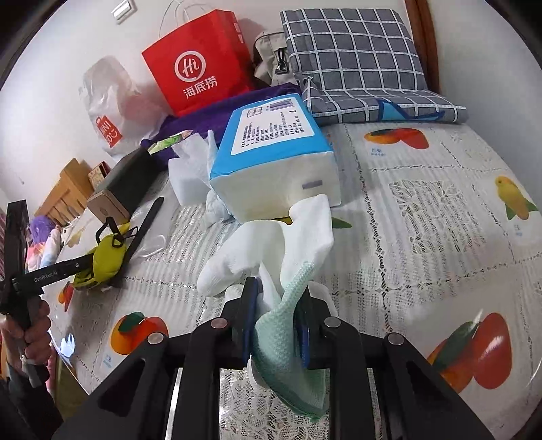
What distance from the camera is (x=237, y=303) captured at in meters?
0.094

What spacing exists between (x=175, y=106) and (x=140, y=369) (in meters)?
0.586

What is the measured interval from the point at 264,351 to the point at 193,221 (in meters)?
0.162

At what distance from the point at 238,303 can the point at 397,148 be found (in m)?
0.221

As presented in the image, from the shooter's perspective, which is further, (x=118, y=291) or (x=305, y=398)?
(x=118, y=291)

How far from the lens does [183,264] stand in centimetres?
16.8

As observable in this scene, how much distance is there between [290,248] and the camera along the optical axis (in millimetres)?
119

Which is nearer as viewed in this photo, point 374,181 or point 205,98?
point 374,181

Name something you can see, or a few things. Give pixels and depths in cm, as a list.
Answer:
- white cloth [271,244]: 12.6 cm
- pouch [107,254]: 17.6 cm
- mint green cloth [281,332]: 7.8 cm
- blue tissue pack [271,152]: 13.4 cm

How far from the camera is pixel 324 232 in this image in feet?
0.385

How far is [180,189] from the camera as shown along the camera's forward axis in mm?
196

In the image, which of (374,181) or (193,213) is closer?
(374,181)

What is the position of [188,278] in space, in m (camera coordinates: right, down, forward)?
(-0.071, 0.040, 0.157)

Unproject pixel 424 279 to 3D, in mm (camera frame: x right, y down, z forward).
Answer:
(94, 31, 105)

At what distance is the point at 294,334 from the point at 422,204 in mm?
142

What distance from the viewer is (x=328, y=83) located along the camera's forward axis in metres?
0.304

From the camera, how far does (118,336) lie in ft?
0.444

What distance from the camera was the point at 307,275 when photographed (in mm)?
100
